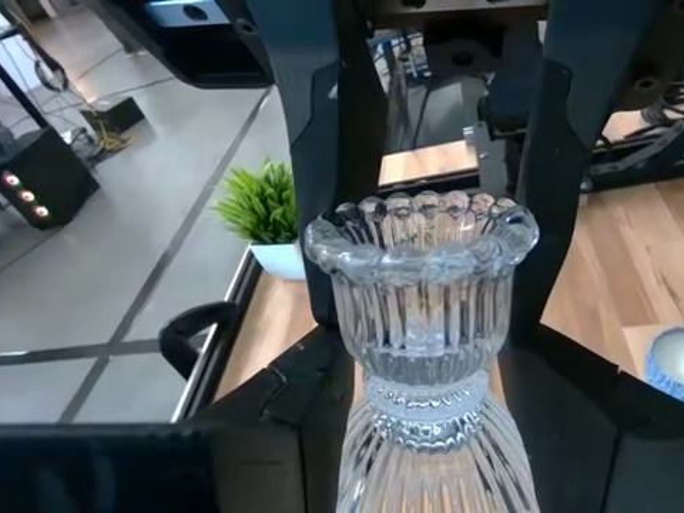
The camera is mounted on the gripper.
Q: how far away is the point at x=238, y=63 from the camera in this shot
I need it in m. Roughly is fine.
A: 0.15
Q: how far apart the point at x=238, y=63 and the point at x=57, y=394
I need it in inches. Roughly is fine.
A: 88
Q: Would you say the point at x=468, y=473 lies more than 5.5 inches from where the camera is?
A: no
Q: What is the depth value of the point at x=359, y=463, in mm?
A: 97
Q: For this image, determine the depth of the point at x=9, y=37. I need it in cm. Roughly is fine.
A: 379
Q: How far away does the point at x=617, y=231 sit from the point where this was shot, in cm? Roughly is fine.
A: 47
